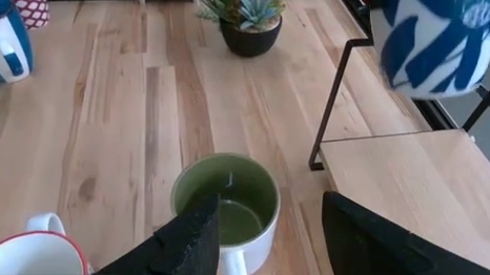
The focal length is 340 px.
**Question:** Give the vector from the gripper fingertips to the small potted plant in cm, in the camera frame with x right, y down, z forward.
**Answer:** (-0.3, -21.7, 39.2)

